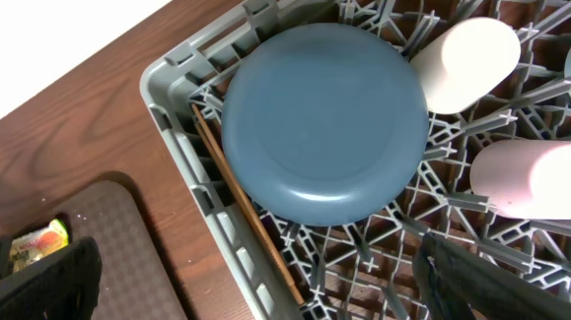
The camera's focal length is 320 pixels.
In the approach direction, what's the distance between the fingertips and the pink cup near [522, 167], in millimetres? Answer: The pink cup near [522, 167] is 150 millimetres ahead.
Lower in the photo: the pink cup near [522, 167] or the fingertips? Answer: The fingertips are lower in the photo.
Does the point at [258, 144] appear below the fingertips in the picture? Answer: No.
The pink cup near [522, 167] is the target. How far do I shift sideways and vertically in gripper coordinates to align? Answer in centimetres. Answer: It's 21.2 centimetres right and 4.8 centimetres down.
